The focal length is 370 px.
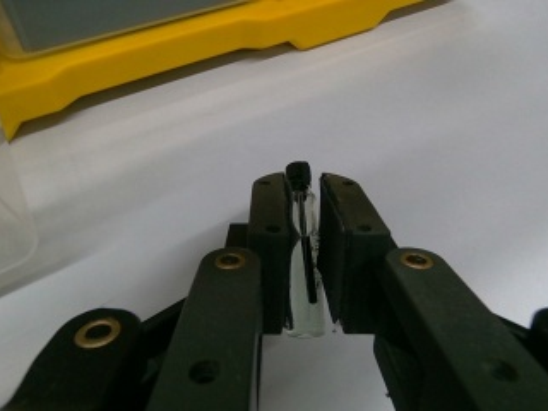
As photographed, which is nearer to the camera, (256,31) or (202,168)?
(202,168)

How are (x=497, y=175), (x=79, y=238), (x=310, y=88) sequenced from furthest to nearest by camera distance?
(x=310, y=88) → (x=497, y=175) → (x=79, y=238)

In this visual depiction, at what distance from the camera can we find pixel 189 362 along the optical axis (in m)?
0.052

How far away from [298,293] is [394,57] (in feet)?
0.520

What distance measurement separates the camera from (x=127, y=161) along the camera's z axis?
0.148m

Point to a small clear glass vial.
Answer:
[305, 297]

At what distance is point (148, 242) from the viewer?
0.129 metres

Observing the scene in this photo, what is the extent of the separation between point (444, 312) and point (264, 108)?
0.423 feet

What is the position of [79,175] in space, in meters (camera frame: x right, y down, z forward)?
(-0.074, -0.011, 0.143)

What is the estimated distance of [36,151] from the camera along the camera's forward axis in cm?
14.7

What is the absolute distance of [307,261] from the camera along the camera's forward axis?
0.090 meters

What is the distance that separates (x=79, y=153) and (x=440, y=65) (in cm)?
18.1

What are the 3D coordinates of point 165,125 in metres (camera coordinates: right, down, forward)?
(-0.046, -0.034, 0.159)

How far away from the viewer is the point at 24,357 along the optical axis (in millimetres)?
107

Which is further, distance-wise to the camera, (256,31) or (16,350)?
(256,31)

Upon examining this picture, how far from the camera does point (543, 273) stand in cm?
13.3

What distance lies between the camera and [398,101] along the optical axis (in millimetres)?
177

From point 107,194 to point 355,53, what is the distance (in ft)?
0.464
